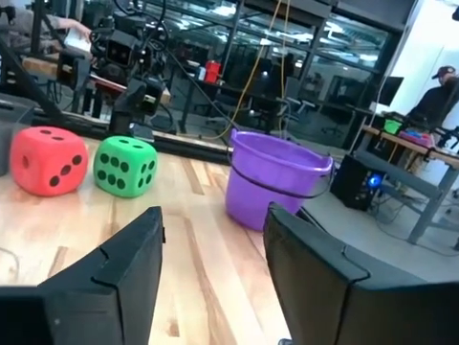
end effector lateral offset to the red die: Left by 19.8cm
gripper advance to level with the red die: 30.4cm
